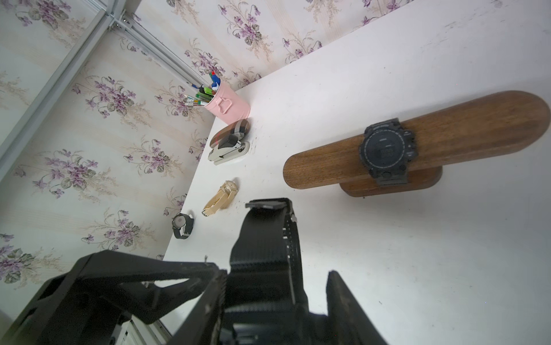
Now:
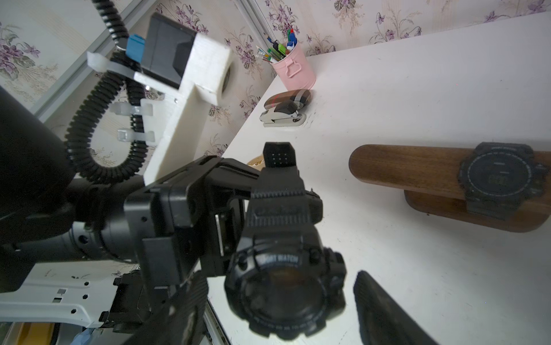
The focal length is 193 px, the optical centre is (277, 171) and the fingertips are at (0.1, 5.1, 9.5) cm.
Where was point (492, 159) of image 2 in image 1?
[377, 138]
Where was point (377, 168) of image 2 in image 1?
[305, 173]
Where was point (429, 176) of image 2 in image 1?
[343, 167]
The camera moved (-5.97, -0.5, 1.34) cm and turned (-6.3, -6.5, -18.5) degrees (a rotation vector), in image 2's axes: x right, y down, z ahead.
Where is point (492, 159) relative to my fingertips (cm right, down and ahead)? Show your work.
In image 1: (377, 138)
Lens distortion: small
Without the rotation = (377, 138) rotated by (6.3, 6.5, 18.5) degrees = (418, 153)
Shift in x = 418 − 492 = -74 px
Pixels from centre = 418 − 277 = 141 px
Depth = (focal length × move right − pixels from centre × move ahead) / shift = (193 × (-5.97) − 141 × 1.34) / (-74) = (-1152.21 − 188.94) / (-74) = -1341.15 / (-74) = 18.1 cm
Right of the camera = (x − centre x) × depth / focal length = (492 − 277) × 18.1 / 193 = 20.2 cm
Down from the camera = (y − centre y) × depth / focal length = (159 − 171) × 18.1 / 193 = -1.1 cm
Offset = (right, down, depth) − fingertips = (20.2, -1.1, 18.1) − (0.1, 5.1, 9.5) = (20.1, -6.2, 8.6) cm
Between the fingers? no
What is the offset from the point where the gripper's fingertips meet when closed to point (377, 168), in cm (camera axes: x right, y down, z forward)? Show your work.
In image 1: (305, 173)
Lens distortion: small
Without the rotation = (305, 173) rotated by (6.3, 6.5, 18.5) degrees = (329, 164)
Shift in x = 329 − 377 = -48 px
Pixels from centre = 329 − 277 = 52 px
Depth = (focal length × move right − pixels from centre × move ahead) / shift = (193 × (-5.97) − 52 × 1.34) / (-48) = (-1152.21 − 69.68) / (-48) = -1221.89 / (-48) = 25.5 cm
Right of the camera = (x − centre x) × depth / focal length = (377 − 277) × 25.5 / 193 = 13.2 cm
Down from the camera = (y − centre y) × depth / focal length = (168 − 171) × 25.5 / 193 = -0.4 cm
Offset = (right, down, depth) − fingertips = (13.2, -0.4, 25.5) − (0.1, 5.1, 9.5) = (13.1, -5.5, 16.0) cm
Between the fingers? no
